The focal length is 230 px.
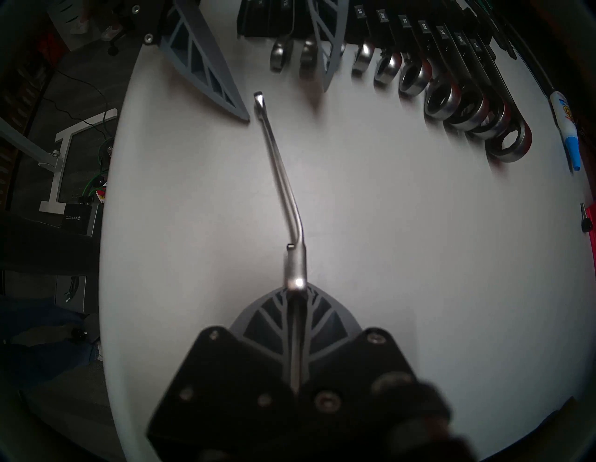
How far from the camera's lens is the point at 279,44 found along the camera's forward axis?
0.137 m

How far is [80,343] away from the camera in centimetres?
74.0

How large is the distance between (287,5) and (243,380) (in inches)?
8.58

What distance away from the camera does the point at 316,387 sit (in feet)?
0.166

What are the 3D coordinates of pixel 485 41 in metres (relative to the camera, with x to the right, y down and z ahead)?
(0.175, -0.171, 0.149)

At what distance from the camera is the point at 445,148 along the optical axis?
5.71 inches

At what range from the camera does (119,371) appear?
0.104m

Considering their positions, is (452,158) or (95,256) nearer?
(452,158)

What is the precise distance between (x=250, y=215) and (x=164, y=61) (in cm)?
14.0

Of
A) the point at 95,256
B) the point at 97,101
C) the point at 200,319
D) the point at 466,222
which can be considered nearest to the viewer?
the point at 200,319

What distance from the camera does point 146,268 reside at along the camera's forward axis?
0.382ft

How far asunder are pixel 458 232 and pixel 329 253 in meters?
0.085

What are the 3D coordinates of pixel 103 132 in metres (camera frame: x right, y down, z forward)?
(-1.026, -0.522, 1.050)

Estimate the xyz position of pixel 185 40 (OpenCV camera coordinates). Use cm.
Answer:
(-5.9, -10.3, 10.5)

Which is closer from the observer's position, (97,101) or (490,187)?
(490,187)

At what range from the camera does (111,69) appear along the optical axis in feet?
3.760

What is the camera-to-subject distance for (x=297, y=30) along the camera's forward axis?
0.497 feet

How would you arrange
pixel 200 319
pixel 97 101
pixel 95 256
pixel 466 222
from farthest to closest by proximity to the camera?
pixel 97 101, pixel 95 256, pixel 466 222, pixel 200 319

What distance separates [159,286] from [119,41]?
2088 millimetres

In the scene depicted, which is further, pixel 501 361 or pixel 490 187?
pixel 490 187

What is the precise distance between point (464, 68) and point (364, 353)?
208 mm

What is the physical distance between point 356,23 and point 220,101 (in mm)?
123

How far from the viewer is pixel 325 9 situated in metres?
0.099
